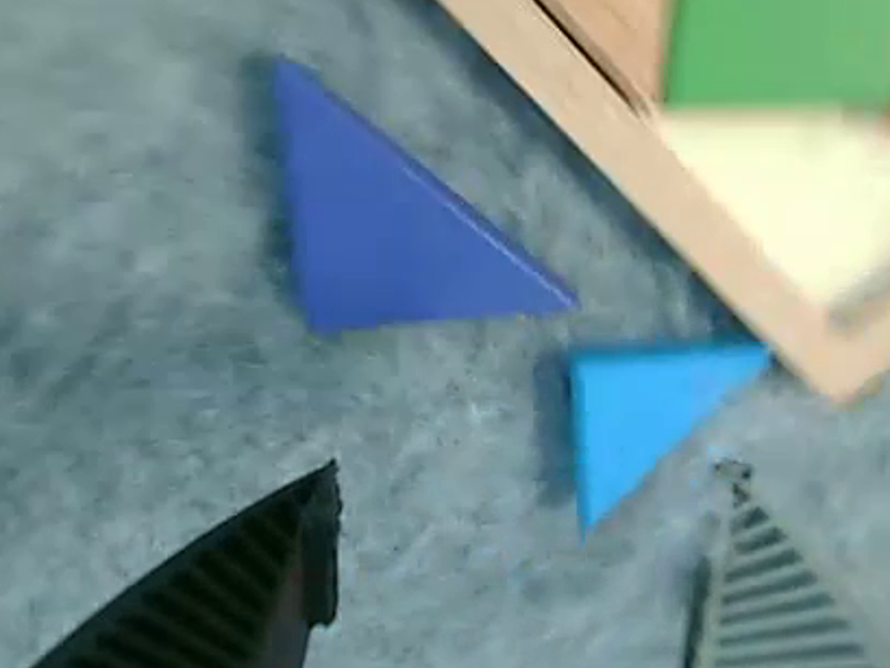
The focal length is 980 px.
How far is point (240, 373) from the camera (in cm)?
18.9
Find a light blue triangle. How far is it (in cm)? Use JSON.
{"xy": [640, 397], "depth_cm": 17.7}
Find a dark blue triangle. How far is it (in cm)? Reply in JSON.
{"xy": [392, 249], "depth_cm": 16.8}
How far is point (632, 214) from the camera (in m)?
0.172
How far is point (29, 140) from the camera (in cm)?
17.3
